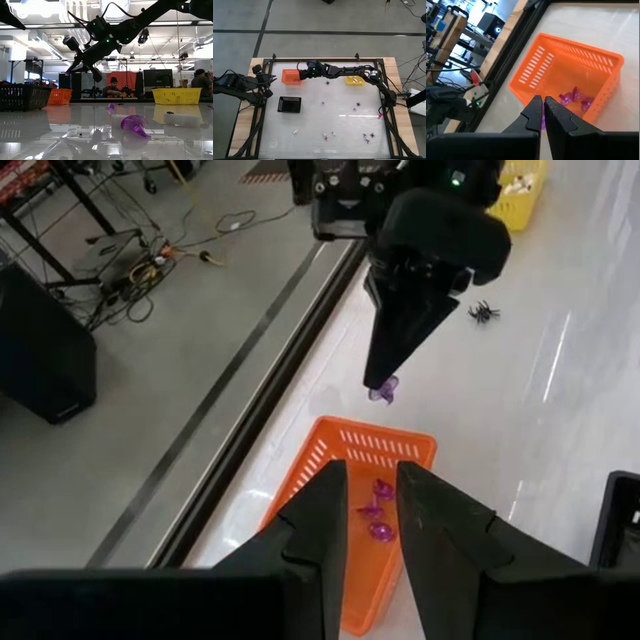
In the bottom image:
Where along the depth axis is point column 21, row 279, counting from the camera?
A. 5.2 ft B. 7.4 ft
B
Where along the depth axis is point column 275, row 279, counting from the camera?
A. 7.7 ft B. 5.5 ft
A
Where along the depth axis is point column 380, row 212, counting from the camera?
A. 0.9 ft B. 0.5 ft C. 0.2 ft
A
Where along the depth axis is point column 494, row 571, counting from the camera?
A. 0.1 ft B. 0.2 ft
B
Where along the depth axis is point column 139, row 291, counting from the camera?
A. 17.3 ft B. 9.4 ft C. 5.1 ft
B
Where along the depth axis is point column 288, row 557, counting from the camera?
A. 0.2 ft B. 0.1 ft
A
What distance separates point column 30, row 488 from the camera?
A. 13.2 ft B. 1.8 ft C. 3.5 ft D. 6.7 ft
D
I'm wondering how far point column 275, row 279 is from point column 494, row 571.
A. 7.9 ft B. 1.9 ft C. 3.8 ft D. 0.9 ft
A
